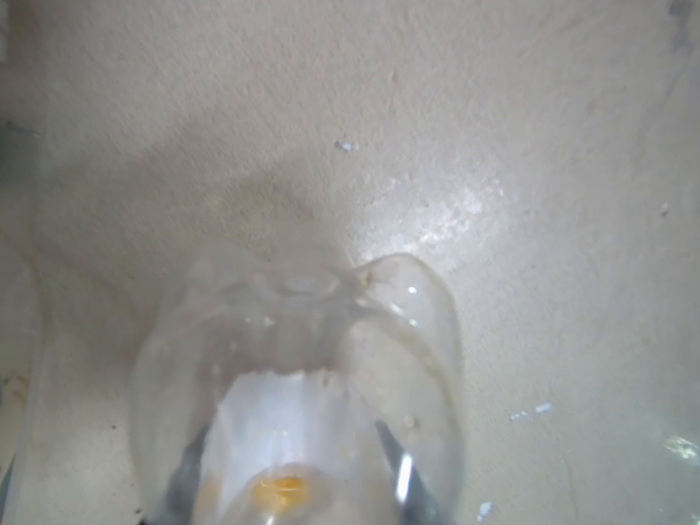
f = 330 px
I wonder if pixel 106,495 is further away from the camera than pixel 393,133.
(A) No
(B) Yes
(B) Yes
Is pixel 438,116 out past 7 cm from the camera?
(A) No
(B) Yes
(B) Yes
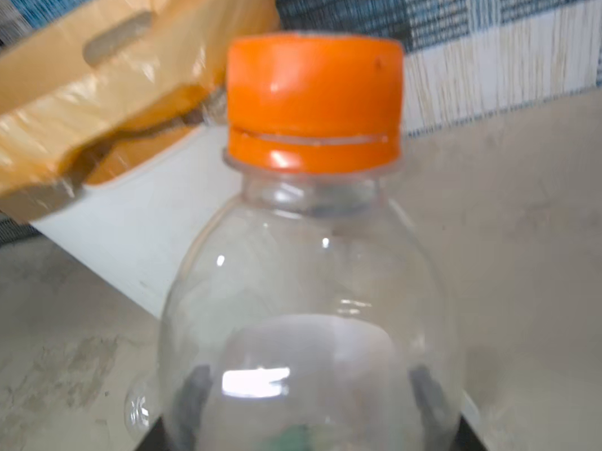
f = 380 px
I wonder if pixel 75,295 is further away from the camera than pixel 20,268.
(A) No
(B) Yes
(A) No
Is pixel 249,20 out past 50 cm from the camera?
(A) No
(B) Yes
(A) No
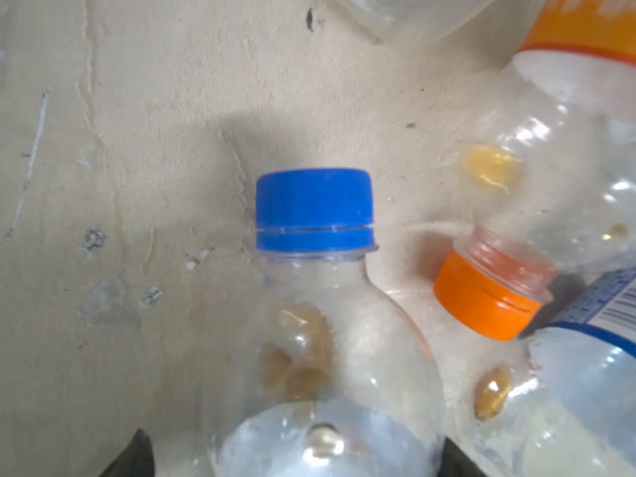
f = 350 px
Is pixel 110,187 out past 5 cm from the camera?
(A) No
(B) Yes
(B) Yes
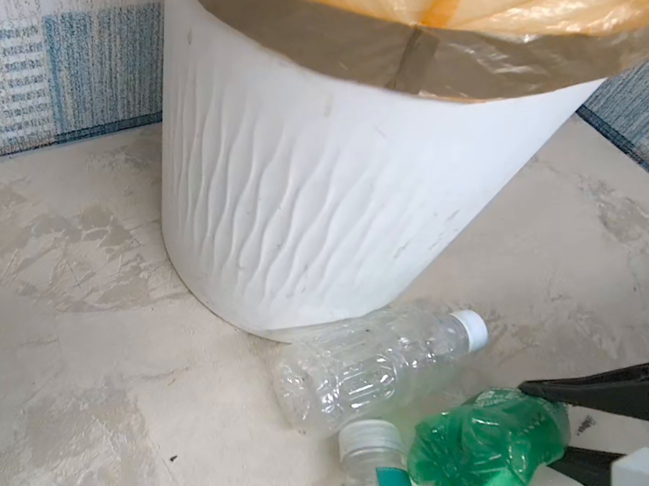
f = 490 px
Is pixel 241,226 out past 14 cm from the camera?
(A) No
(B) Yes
(B) Yes
